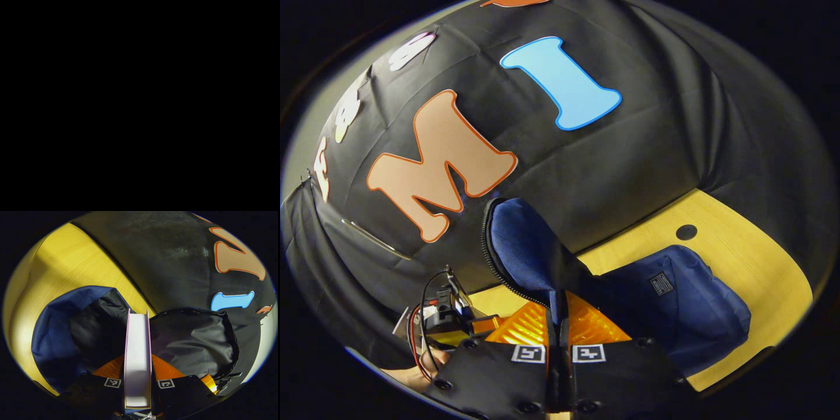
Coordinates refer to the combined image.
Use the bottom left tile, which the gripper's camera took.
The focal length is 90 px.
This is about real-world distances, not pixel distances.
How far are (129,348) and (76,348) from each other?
11.6 cm

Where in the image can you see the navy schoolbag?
(55, 333)

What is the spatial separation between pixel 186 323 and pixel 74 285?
0.816 feet

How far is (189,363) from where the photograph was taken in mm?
134

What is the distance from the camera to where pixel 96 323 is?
18.7 centimetres

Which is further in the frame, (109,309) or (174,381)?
(109,309)

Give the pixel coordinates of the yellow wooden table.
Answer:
[70, 269]

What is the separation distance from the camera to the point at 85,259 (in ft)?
0.540

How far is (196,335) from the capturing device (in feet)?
0.481

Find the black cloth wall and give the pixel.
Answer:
(175, 263)

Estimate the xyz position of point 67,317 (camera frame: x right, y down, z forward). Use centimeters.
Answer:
(-12.9, 0.3, 13.1)

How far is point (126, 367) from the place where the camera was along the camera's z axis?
9.6 cm

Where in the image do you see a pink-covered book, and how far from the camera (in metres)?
(137, 350), 0.112 metres

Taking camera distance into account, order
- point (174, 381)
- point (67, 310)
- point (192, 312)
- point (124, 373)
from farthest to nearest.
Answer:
point (192, 312) > point (67, 310) > point (124, 373) > point (174, 381)

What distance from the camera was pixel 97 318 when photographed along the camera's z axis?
0.189 metres

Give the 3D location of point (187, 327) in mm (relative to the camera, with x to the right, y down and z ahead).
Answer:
(95, 25, 160)

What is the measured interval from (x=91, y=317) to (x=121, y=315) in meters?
0.071

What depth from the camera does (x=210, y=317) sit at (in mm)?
150

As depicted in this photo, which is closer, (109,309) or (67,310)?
(67,310)

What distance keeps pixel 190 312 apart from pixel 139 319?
0.368 ft

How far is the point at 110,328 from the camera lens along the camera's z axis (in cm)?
20.4
